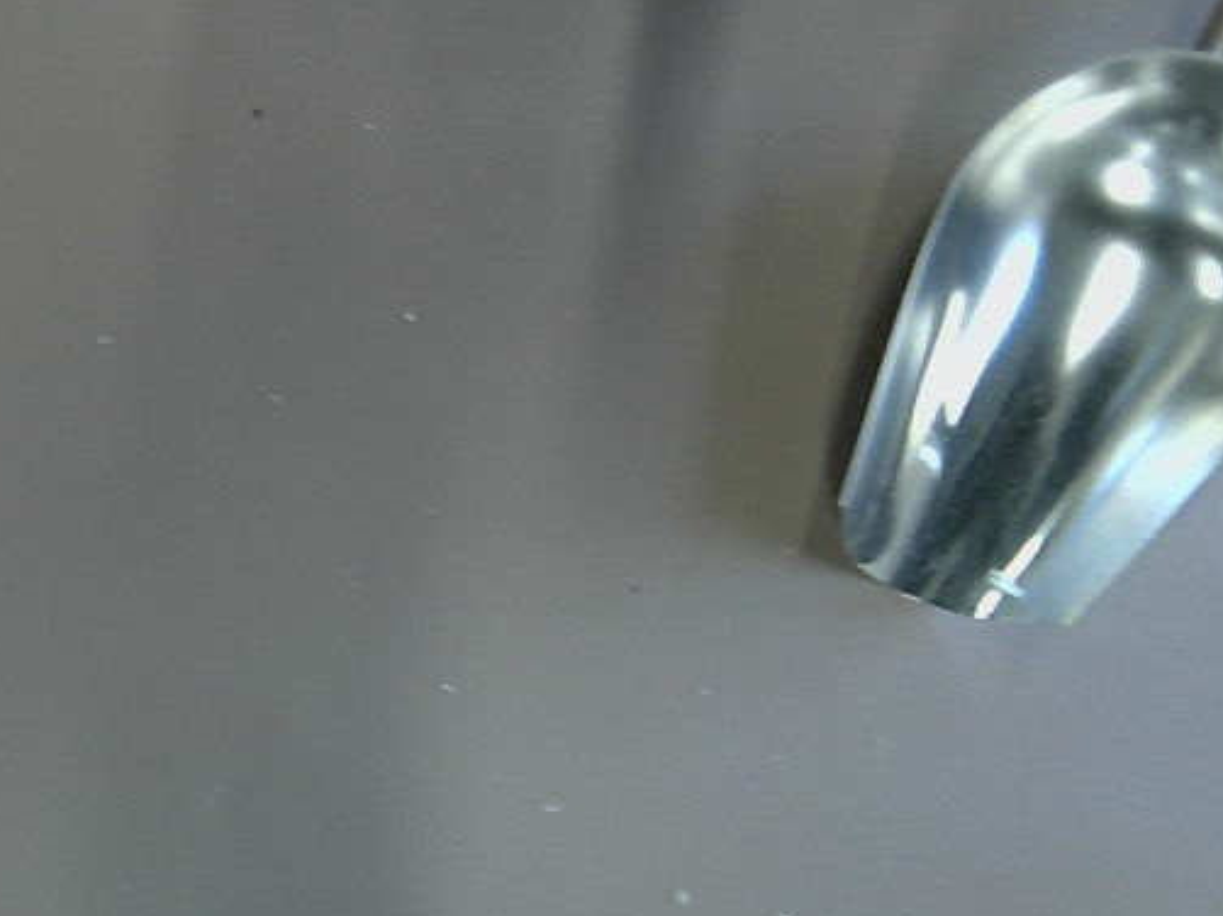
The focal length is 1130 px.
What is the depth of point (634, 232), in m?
0.310
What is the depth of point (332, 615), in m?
0.307
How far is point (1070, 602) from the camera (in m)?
0.286
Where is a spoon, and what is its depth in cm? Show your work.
Pixel: (1060, 391)
Edge pixels: (992, 618), (1174, 52)
Apparent size = sqrt((1174 - 992)^2 + (618 - 52)^2) = 595 px
Actual size ≈ 14.4 cm
Depth = focal length * actual size / apparent size = 1130 * 14.4 / 595 = 27.3 cm
